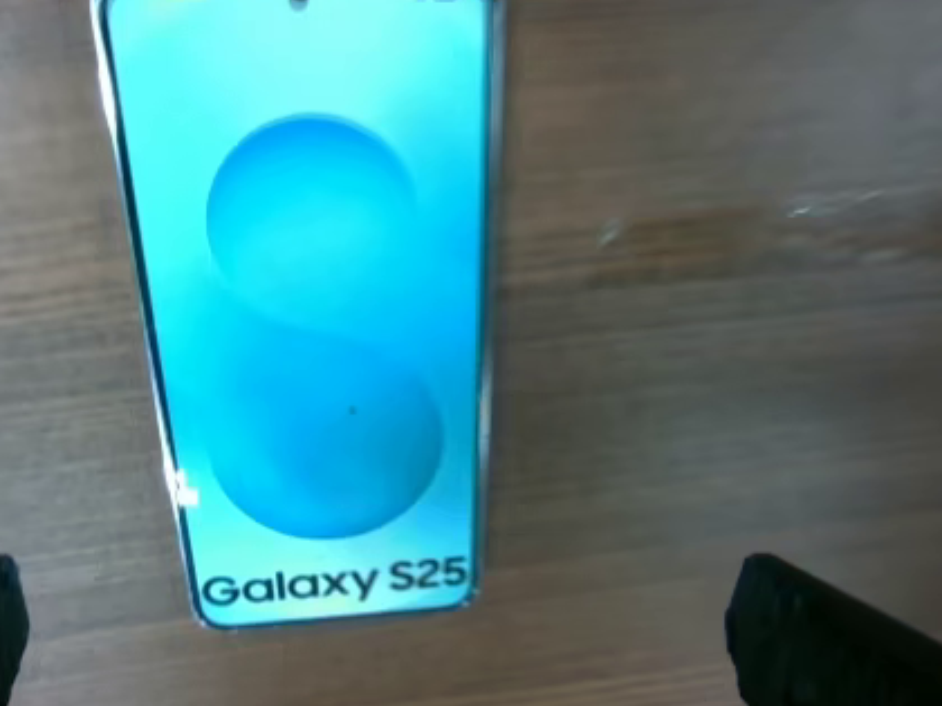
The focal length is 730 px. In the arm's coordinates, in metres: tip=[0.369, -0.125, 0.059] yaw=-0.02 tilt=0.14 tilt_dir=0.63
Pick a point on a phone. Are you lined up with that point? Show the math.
Phone: pixel (299, 77)
Where the gripper would land: (346, 390)
Gap right in the picture ≈ -0.007 m
Gap up in the picture ≈ 0.062 m
Picture right, in the arm's axes = (cos(yaw), sin(yaw)) = (cos(-0.02), sin(-0.02)) = (1.000, -0.020)
Picture up, in the arm's axes = (-sin(yaw), cos(yaw)) = (0.020, 1.000)
Move = gap right × picture right + gap up × picture up = -0.007 × (1.000, -0.020) + 0.062 × (0.020, 1.000) = (-0.006, 0.062) m
Goal = tip + move = (0.369, -0.125) + (-0.006, 0.062) = (0.363, -0.063) m
Distance to move = √((-0.006)² + 0.062²) = 0.062 m
Lined up (within 0.02 m)? 0.062 ≥ 0.02, so no
